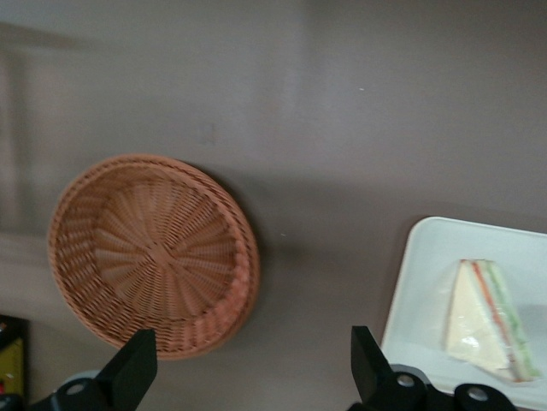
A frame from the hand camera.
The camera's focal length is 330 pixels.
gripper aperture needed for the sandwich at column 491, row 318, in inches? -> 4.1 in
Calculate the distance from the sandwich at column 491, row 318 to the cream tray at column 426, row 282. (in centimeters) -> 8.7 cm
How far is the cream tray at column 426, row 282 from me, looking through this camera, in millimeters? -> 471 mm
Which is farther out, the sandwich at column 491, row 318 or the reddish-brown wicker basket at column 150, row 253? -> the reddish-brown wicker basket
